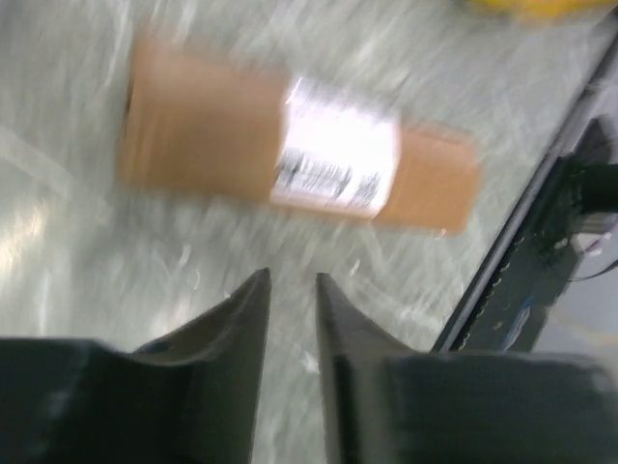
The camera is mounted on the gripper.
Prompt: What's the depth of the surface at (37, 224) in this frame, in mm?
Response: 216

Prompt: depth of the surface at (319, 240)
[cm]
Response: 30.8

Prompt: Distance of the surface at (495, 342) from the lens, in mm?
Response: 432

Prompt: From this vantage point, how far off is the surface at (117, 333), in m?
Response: 0.241

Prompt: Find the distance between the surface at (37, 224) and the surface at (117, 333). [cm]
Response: 8.1

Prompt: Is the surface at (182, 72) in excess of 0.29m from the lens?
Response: no

